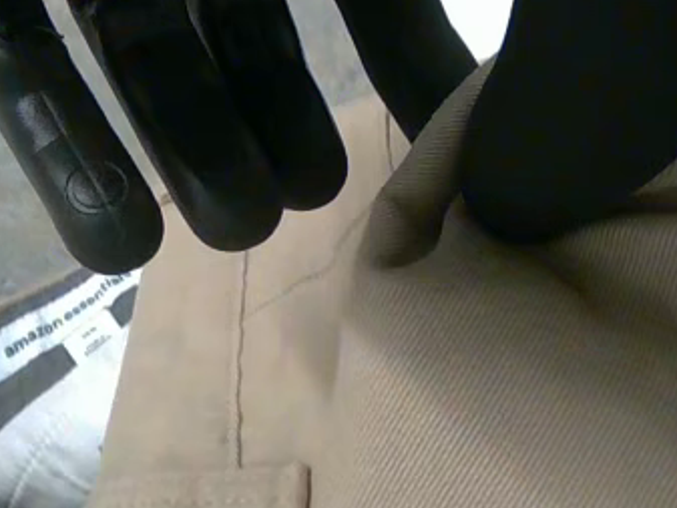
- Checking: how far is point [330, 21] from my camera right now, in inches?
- 21.4 inches.
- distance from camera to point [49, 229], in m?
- 0.522 metres.
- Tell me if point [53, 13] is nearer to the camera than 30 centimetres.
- Nope.
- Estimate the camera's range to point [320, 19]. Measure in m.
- 0.541 metres.
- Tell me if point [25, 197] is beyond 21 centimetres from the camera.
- Yep.
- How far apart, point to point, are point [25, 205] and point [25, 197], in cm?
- 0.5 centimetres.
